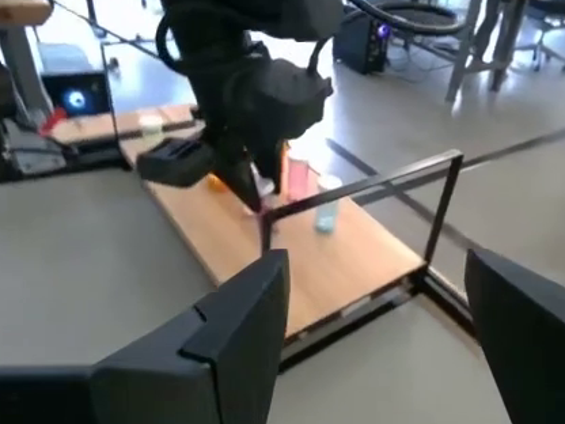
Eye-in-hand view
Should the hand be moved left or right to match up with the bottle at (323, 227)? Left.
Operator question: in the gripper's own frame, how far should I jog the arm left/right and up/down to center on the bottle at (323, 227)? Left 0.037 m, down 0.149 m.
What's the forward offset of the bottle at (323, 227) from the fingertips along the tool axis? 0.355 m.
